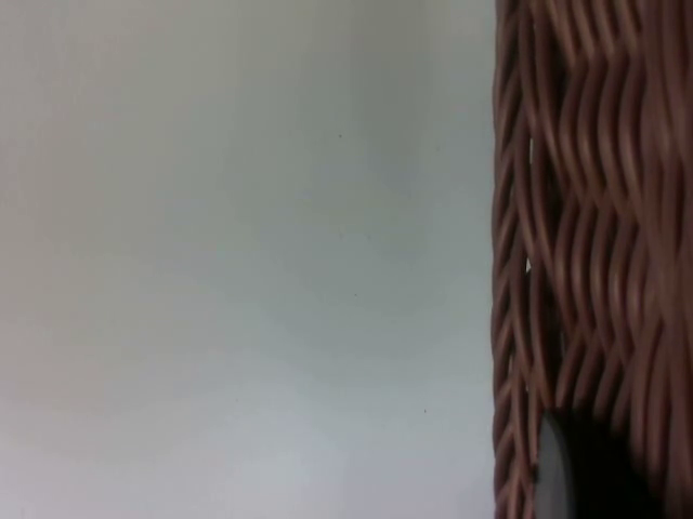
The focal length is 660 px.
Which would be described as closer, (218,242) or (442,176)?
(218,242)

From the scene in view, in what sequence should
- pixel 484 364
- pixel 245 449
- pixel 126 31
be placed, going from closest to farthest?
pixel 126 31 < pixel 245 449 < pixel 484 364

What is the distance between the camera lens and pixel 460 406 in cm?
38.5

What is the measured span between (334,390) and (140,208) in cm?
13.5

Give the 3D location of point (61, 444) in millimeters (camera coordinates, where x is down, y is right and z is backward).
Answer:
(77, -128, -296)

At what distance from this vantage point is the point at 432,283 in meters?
0.369

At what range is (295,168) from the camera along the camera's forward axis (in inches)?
12.96

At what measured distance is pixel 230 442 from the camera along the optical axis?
0.328m

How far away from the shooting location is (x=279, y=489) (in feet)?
1.124

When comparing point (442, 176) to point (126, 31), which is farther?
point (442, 176)

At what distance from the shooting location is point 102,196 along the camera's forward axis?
0.961 ft

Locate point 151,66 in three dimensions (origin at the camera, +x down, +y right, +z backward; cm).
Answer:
(-9.1, -8.8, -29.7)

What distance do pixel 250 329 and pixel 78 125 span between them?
0.394ft

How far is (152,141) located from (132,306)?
2.96 inches

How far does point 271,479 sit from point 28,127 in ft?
0.657

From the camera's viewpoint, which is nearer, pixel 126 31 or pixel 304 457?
pixel 126 31

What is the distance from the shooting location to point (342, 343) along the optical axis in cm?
34.9

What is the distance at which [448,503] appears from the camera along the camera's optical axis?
1.273ft

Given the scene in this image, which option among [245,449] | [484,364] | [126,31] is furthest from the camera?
[484,364]

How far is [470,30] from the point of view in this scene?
1.193ft

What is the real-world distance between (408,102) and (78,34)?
0.161m

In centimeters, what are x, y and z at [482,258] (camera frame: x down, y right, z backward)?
(-0.7, 7.6, -38.1)

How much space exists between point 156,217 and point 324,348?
107 mm
